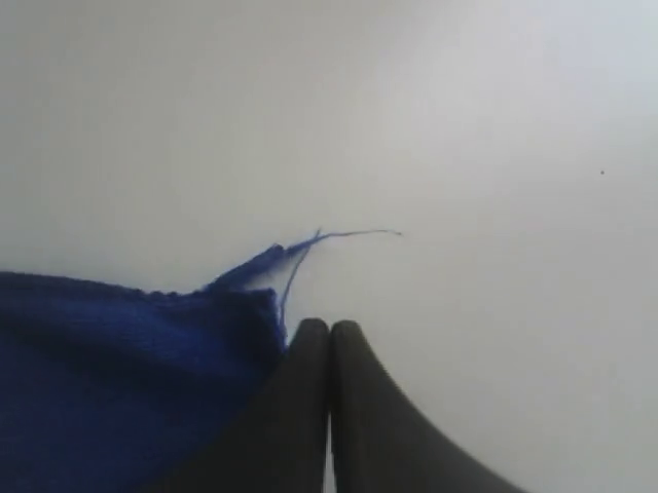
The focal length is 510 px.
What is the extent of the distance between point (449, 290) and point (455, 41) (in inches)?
3.66

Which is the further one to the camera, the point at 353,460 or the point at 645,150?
the point at 645,150

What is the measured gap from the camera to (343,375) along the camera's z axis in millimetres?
90

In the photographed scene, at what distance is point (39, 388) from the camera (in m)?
0.131

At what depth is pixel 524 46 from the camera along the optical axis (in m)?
0.196

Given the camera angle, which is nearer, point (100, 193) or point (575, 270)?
point (100, 193)

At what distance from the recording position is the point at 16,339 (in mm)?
132

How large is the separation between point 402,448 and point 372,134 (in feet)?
0.395

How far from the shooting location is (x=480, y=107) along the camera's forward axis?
185 millimetres

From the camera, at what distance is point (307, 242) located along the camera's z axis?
0.158 meters

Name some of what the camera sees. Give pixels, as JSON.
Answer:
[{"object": "loose thread", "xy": [350, 234]}]

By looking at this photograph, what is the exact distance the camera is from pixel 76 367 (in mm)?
134

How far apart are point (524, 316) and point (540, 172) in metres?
0.053

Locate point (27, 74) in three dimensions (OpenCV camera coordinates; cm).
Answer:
(-8.8, -4.4, 15.0)

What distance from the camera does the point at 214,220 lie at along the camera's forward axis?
0.153m

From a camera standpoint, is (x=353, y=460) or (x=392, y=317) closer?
(x=353, y=460)

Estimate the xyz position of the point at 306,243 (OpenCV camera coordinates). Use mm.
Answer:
(-7, 6, 158)

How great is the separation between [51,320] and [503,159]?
15.1 cm
